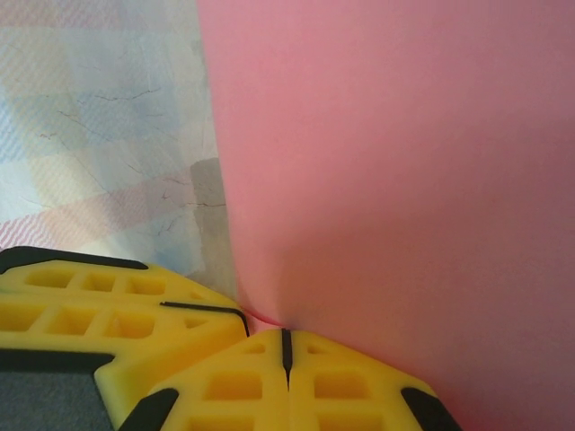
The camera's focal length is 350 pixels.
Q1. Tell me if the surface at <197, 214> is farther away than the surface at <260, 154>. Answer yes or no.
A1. yes

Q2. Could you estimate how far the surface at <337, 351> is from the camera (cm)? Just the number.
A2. 7.7

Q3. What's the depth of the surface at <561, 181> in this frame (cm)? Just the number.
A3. 4.3

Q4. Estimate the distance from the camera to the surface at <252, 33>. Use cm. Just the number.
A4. 6.8

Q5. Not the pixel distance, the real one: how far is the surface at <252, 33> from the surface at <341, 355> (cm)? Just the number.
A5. 6.8

